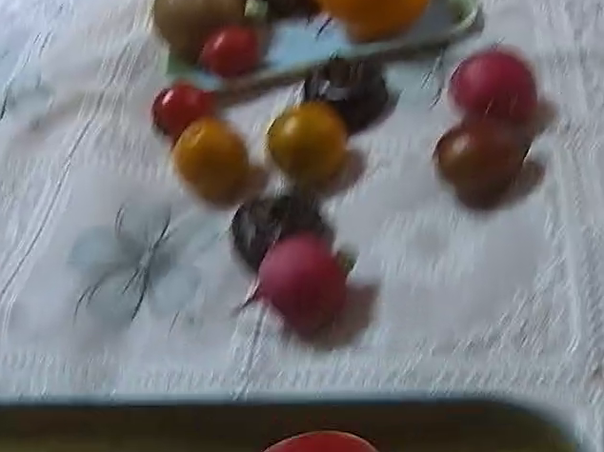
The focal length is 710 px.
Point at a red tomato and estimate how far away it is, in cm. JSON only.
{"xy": [180, 105], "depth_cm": 37.1}
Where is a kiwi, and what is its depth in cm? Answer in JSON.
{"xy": [195, 1], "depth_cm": 39.6}
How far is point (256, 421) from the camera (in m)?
0.249
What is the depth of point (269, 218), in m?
0.303
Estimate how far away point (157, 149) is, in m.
0.383
